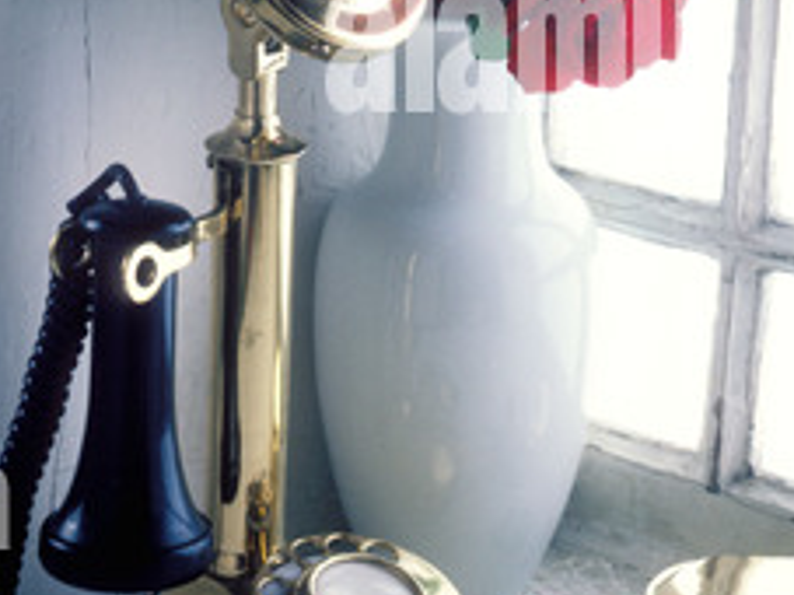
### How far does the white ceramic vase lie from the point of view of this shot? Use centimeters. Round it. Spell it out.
ninety-nine centimetres

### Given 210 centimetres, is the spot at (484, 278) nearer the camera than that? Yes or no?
yes

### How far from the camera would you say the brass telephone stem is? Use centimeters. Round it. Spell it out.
ninety-five centimetres

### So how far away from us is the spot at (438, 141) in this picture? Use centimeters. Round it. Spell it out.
one hundred centimetres

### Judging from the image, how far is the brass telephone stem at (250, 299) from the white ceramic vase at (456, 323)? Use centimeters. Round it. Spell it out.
eight centimetres

